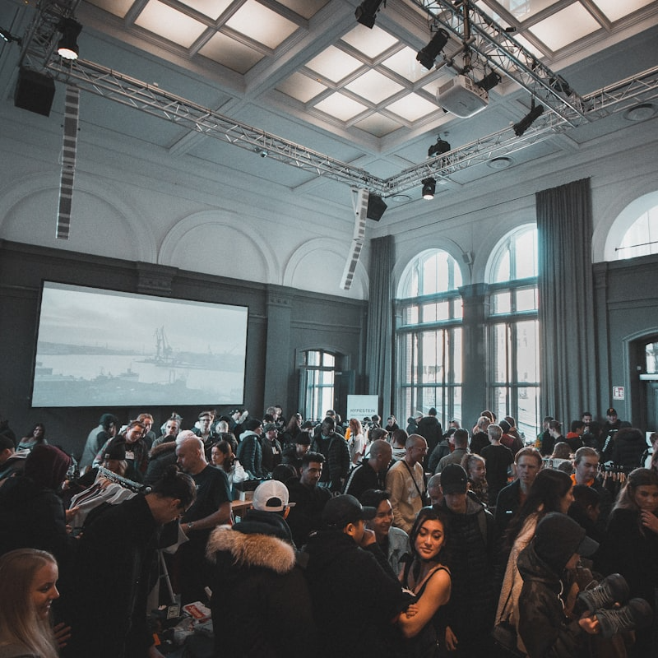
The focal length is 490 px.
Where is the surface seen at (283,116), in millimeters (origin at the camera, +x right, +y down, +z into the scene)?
(-872, -4059, 9328)

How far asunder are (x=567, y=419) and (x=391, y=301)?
581cm

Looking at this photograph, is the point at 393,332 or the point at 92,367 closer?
the point at 92,367

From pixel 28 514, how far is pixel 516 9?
8127 mm

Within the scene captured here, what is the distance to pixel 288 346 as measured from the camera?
12.8 m

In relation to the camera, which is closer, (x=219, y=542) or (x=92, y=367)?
(x=219, y=542)

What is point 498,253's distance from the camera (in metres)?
12.1

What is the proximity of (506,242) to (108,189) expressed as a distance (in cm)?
920

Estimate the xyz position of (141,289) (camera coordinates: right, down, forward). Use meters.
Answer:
(-4.10, -0.87, 10.65)

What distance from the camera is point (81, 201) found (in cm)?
1002

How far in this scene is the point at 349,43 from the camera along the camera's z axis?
758 cm

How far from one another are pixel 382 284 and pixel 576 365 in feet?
19.3

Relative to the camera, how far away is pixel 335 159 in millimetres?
10141

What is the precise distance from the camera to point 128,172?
10.6m

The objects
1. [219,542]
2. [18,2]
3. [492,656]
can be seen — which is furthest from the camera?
[18,2]

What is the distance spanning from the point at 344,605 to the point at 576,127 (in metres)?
9.29

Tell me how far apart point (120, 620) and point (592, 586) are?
213 cm

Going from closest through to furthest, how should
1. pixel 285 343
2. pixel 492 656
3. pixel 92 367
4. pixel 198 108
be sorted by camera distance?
pixel 492 656 → pixel 198 108 → pixel 92 367 → pixel 285 343

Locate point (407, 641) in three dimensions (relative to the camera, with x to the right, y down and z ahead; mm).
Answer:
(321, 1278, 1995)

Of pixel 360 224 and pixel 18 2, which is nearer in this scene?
pixel 18 2

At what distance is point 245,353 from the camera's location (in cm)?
1204

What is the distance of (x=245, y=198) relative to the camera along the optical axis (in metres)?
12.2

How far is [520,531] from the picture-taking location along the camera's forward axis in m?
2.61
